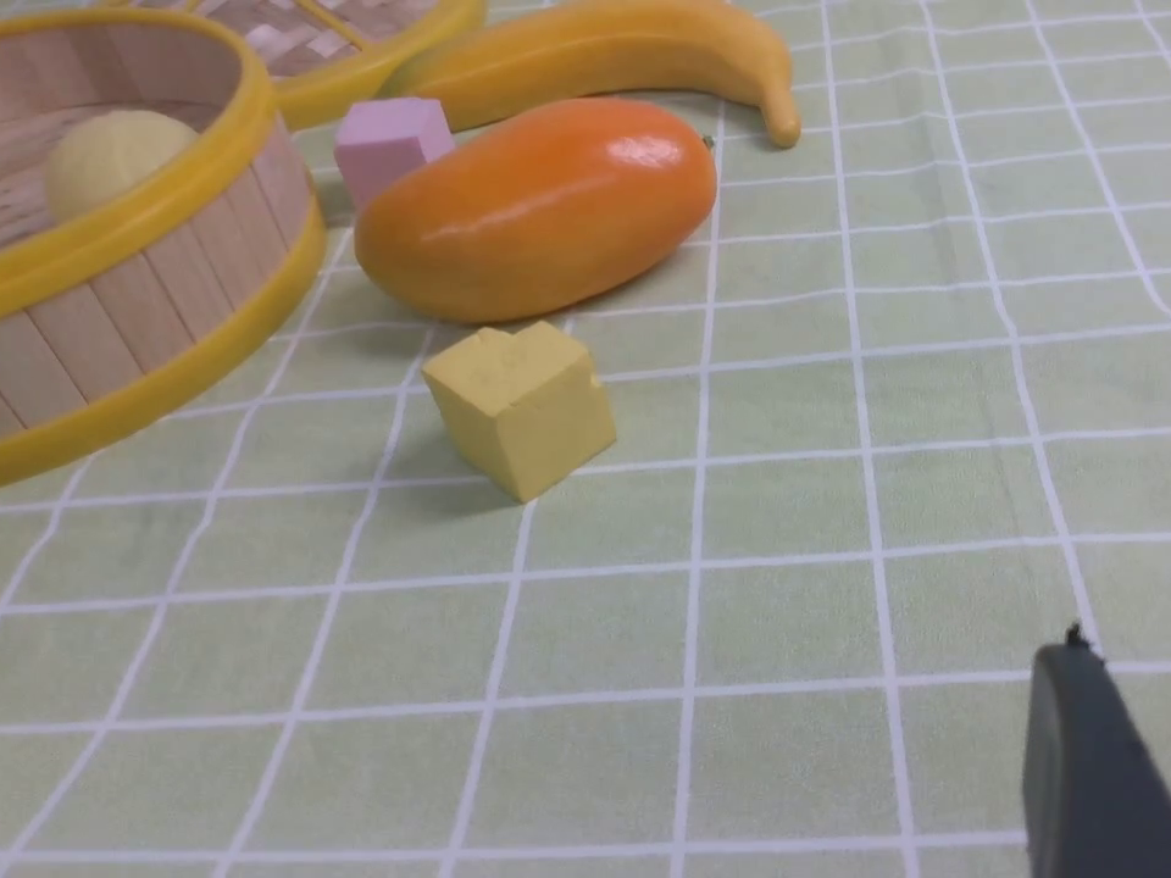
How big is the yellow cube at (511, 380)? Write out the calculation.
True span ~ 4.9 cm
Edges: (482, 330), (565, 475)
Apparent span = sqrt((565 - 482)**2 + (475 - 330)**2) = 167 px
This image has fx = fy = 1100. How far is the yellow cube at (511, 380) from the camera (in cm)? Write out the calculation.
Distance from the camera = focal length * true span / apparent span = 1100 * 4.9 / 167 = 32.3 cm
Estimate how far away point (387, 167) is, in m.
0.423
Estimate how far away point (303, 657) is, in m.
0.287
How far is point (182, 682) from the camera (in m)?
0.285
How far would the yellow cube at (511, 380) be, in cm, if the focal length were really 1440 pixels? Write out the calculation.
Distance from the camera = focal length * true span / apparent span = 1440 * 4.9 / 167 = 42.3 cm
